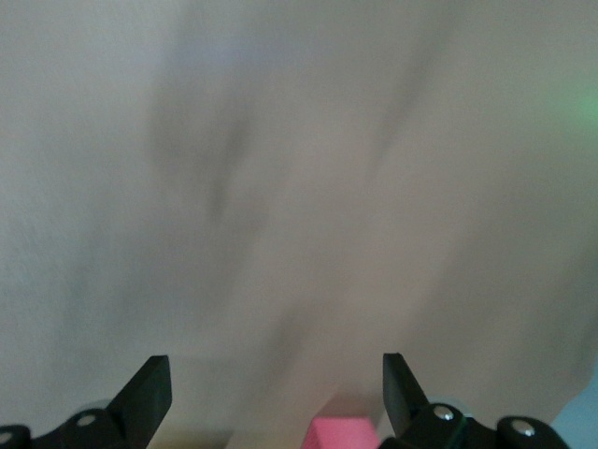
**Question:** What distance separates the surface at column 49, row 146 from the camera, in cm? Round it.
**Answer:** The depth is 17 centimeters.

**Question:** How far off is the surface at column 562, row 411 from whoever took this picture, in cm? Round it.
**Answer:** About 55 centimeters from the camera.

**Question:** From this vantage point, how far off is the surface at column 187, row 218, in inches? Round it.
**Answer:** The depth is 8 inches.

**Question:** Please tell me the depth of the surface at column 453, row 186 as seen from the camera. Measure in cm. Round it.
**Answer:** Maybe 27 centimeters.

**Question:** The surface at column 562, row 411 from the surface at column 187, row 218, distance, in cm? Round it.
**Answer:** ~64 centimeters

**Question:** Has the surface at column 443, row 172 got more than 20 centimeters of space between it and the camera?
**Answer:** yep

